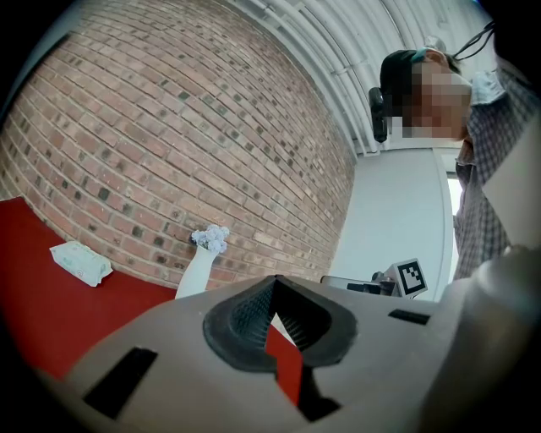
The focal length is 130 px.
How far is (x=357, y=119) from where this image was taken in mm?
1052

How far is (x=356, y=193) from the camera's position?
55.49 inches

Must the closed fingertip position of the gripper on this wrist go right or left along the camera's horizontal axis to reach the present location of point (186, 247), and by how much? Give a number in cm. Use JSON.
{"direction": "left", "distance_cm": 34.1}

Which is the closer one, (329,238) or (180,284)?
(180,284)

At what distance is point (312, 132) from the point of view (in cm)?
84.9

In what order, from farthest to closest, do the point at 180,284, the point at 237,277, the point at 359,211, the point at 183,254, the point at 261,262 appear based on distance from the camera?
the point at 359,211 → the point at 261,262 → the point at 237,277 → the point at 183,254 → the point at 180,284

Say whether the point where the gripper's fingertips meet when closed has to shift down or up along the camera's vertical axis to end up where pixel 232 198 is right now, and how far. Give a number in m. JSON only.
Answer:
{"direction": "up", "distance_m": 0.118}

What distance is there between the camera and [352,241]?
1.231m

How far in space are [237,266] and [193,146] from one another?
1.830 ft

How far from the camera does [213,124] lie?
0.441 meters

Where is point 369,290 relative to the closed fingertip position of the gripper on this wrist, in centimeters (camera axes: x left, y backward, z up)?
(-15.2, -5.0, -7.4)

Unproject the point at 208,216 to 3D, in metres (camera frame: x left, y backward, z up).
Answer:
(0.256, -0.479, -0.012)

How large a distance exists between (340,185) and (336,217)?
33.4cm

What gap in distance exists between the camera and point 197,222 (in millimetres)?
454

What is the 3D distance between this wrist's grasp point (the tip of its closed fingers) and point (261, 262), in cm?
60.1

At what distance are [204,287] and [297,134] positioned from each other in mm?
949

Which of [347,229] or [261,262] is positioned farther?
[347,229]

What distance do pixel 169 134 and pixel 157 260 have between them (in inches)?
18.38

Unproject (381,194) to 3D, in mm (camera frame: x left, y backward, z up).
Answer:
(-1283, -1221, 214)

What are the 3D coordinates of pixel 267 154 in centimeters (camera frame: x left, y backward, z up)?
(2.5, -62.5, 30.5)

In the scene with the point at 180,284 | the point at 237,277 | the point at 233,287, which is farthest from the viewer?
the point at 237,277

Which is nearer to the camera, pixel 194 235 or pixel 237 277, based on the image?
pixel 194 235

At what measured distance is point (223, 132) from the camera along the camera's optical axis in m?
0.473

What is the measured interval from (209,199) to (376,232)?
1.521 m

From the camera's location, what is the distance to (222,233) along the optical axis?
1.439 ft

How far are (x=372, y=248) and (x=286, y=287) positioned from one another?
1.457m

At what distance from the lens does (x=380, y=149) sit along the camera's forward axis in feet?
4.246
